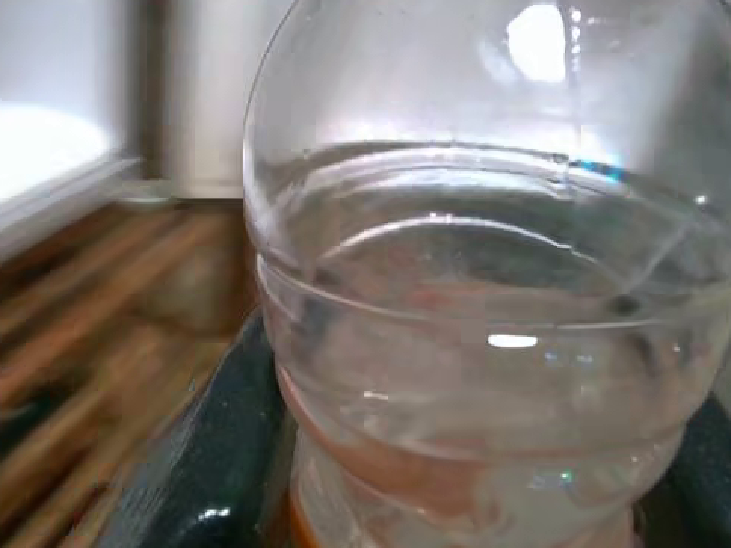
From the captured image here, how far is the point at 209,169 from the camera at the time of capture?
41.1cm

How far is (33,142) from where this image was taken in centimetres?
39.0

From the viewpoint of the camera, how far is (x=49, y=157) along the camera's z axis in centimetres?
38.4

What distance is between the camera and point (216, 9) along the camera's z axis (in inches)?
13.58

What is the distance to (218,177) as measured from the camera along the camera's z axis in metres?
0.41

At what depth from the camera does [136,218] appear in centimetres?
40.8

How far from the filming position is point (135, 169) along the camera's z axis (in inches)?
16.15

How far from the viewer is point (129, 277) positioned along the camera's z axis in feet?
1.22

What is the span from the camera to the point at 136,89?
39.7cm
